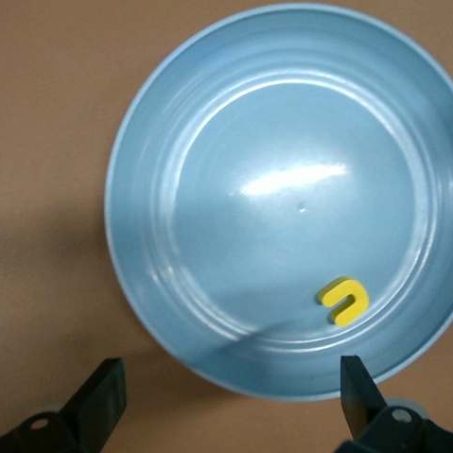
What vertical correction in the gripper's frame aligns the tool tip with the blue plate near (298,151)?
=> up: 97 mm
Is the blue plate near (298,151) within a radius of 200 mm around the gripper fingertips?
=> yes
